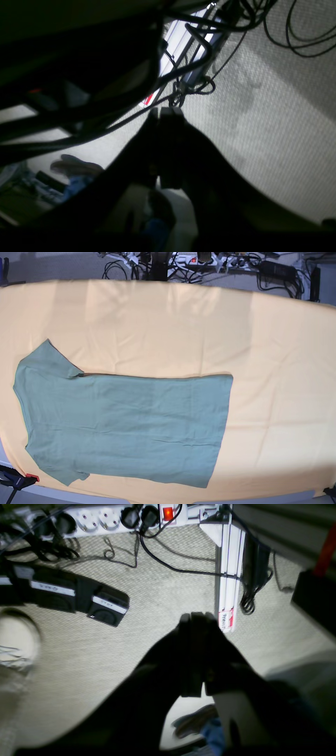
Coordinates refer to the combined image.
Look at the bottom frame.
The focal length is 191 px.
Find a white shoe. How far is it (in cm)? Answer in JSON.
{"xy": [15, 640], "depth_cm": 54.7}
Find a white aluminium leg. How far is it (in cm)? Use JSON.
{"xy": [229, 571], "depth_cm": 58.2}
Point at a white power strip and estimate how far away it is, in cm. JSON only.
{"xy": [107, 518], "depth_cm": 37.6}
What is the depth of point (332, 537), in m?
0.174
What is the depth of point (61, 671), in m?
0.740
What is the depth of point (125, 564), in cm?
52.4
